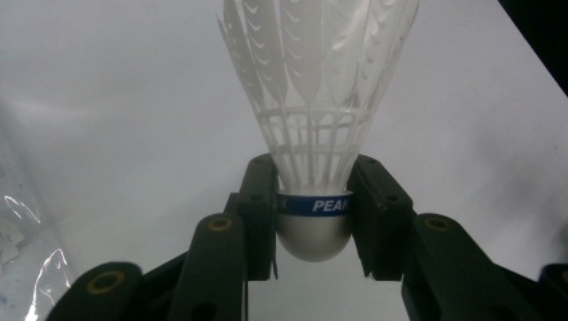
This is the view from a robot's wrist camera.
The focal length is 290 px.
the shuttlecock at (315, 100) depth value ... 7cm
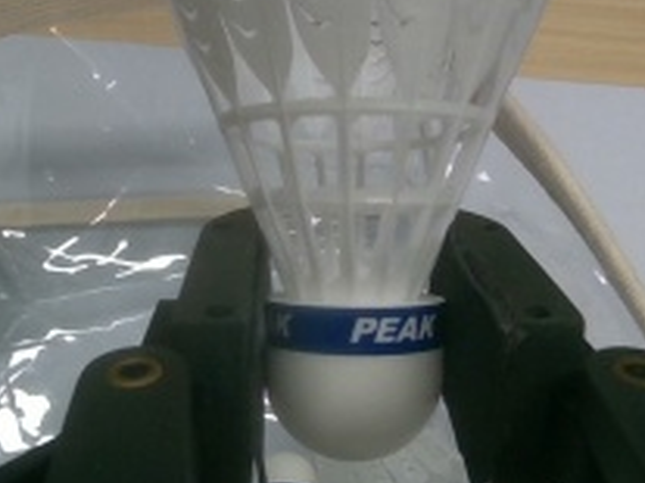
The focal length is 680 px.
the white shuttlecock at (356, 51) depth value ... 7cm
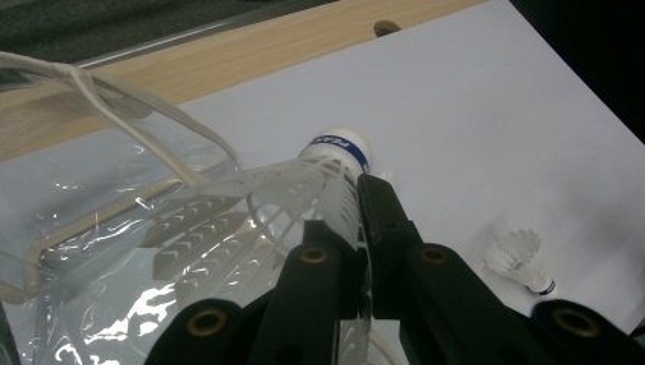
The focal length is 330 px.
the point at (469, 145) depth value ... 45cm
